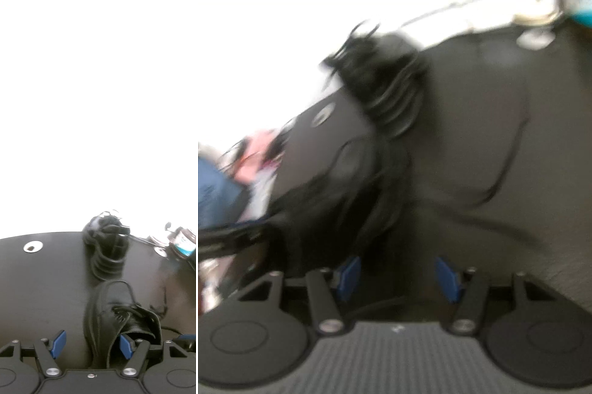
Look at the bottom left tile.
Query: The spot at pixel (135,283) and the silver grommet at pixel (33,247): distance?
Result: 32.2cm or so.
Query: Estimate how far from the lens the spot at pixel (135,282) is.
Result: Maybe 35.5cm.
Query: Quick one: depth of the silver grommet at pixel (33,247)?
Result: About 35.3cm.
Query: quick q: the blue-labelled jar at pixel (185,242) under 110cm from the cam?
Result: yep
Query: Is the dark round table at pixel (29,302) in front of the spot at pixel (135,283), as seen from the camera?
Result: yep
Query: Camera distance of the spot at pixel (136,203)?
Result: Approximately 38.3cm.
